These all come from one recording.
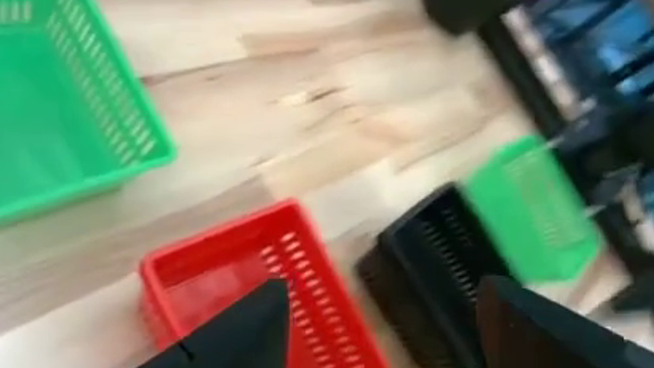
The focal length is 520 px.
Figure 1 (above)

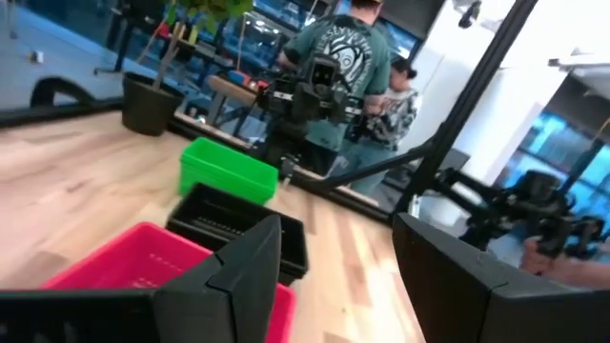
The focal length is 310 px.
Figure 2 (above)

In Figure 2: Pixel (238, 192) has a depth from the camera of 19 inches.
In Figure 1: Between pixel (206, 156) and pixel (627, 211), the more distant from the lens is pixel (627, 211).
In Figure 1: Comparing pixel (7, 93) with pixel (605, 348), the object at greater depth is pixel (7, 93).
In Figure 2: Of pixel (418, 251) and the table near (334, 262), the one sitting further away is the table near (334, 262).
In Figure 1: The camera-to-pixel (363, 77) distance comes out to 22 inches.
